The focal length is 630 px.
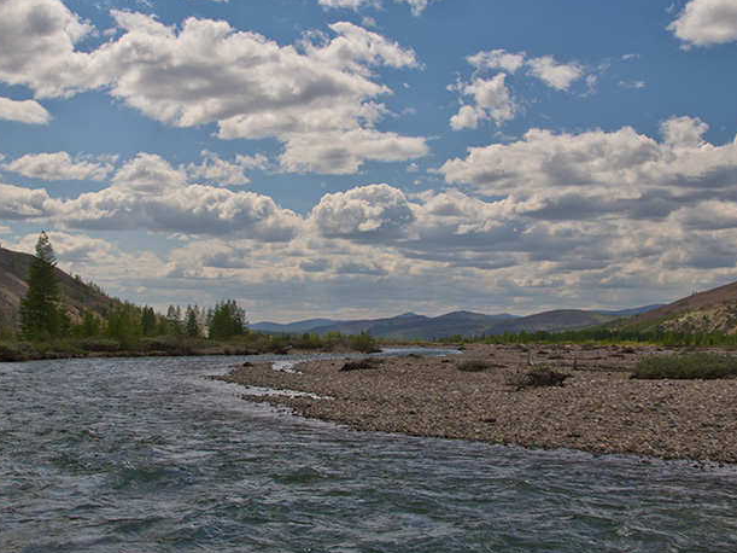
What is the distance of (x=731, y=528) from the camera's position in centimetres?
1258

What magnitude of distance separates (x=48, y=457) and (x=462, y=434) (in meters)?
14.2

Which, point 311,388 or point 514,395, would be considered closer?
point 514,395

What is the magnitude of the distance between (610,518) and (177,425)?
18782 mm

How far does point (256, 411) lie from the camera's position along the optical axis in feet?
101

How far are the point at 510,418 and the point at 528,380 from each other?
12.2m

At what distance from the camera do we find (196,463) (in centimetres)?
1896

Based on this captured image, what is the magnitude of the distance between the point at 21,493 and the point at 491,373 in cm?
3766

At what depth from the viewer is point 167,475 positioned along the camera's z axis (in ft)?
57.1

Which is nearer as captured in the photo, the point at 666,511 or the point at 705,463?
the point at 666,511

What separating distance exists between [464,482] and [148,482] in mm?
8517

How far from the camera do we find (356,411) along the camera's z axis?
28.9 m

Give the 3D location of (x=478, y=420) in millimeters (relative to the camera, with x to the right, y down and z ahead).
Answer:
(4349, 5838, 25014)

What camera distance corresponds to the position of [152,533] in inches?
493

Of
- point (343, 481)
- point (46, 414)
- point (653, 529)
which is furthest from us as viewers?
point (46, 414)

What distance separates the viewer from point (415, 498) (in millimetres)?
14763

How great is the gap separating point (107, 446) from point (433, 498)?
41.7ft

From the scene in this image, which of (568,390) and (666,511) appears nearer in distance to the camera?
(666,511)

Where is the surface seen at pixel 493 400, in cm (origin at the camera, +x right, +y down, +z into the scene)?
(602, 607, 3035)

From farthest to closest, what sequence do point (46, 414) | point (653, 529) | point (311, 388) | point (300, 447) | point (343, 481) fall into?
1. point (311, 388)
2. point (46, 414)
3. point (300, 447)
4. point (343, 481)
5. point (653, 529)

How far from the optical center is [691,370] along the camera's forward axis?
41438mm

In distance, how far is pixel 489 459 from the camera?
18942mm

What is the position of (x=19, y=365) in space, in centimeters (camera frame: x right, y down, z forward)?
(-4014, 1035, 6970)
